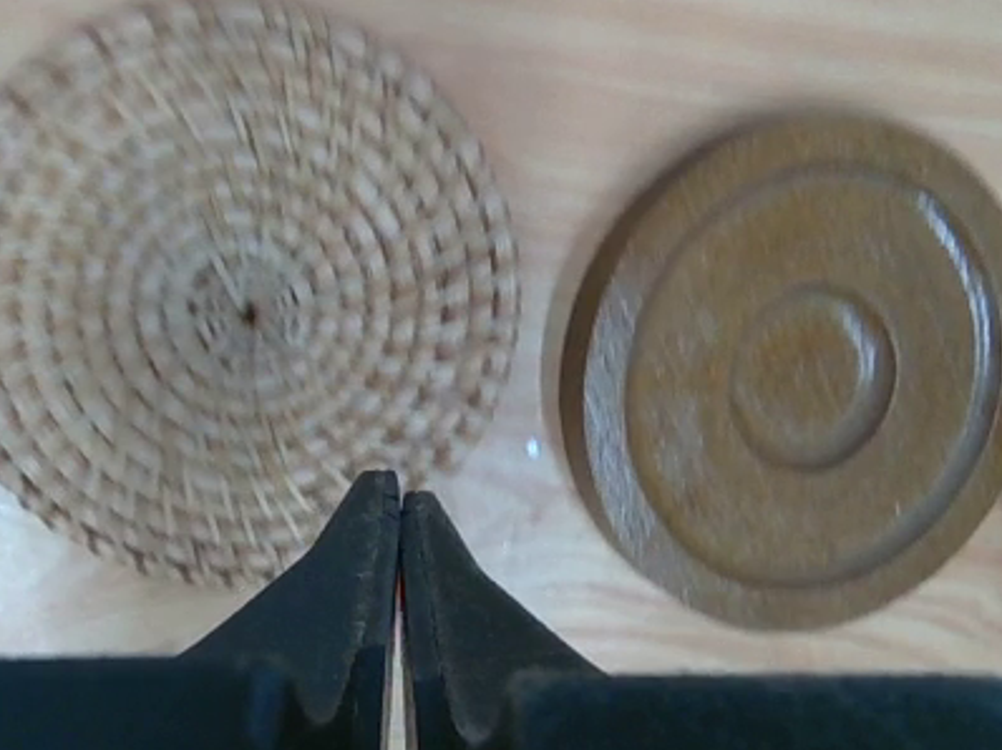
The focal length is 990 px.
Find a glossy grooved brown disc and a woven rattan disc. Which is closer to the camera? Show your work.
Glossy grooved brown disc: at (801, 346), depth ≈ 20.6 cm
Woven rattan disc: at (220, 293), depth ≈ 17.8 cm
Depths: 17.8 < 20.6
Answer: woven rattan disc
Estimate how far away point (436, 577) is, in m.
0.102
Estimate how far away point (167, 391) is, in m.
0.179
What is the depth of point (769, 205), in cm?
19.5
